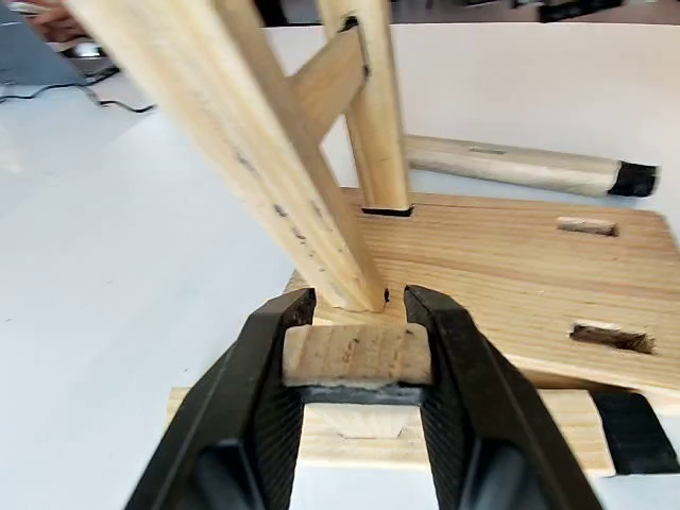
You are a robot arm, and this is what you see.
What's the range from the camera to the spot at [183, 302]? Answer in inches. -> 8.6 in
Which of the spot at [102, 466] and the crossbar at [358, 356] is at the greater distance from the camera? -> The spot at [102, 466]
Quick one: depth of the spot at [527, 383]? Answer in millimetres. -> 60 mm
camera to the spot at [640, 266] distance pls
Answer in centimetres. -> 17.6 cm
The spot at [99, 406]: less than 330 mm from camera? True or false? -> True
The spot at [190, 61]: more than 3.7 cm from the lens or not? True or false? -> True
